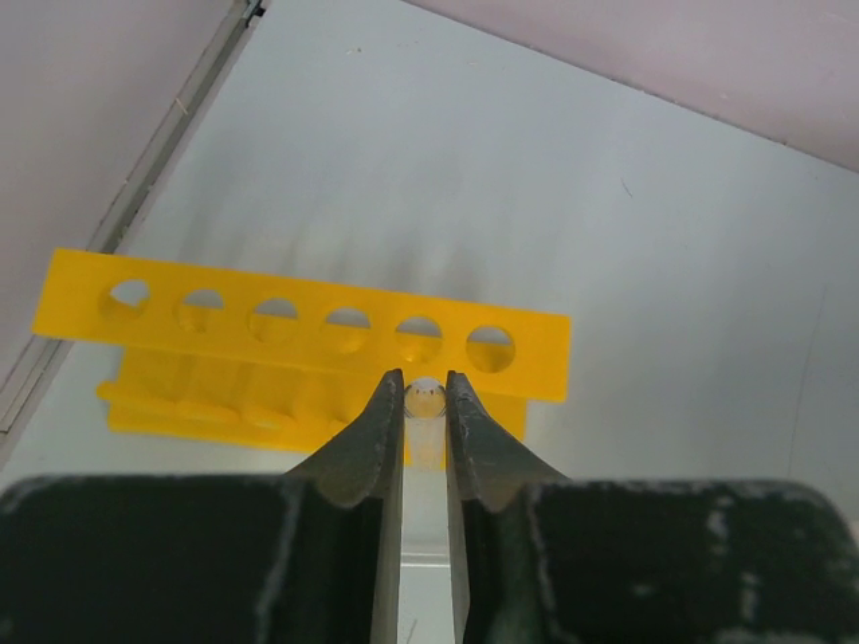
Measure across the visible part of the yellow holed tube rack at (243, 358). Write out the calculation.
Physical size ≈ 22.3 cm
Edges: (36, 333), (563, 398)
Apparent size = √((563 - 36)² + (398 - 333)²) = 531 px
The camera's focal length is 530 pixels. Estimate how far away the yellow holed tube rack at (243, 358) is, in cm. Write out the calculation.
Depth = focal length × physical size / apparent size = 530 × 22.3 / 531 = 22.3 cm
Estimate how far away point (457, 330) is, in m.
0.229
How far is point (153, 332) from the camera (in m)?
0.220
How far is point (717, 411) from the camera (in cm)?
32.2
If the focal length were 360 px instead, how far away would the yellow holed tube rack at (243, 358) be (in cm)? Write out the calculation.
Depth = focal length × physical size / apparent size = 360 × 22.3 / 531 = 15.1 cm
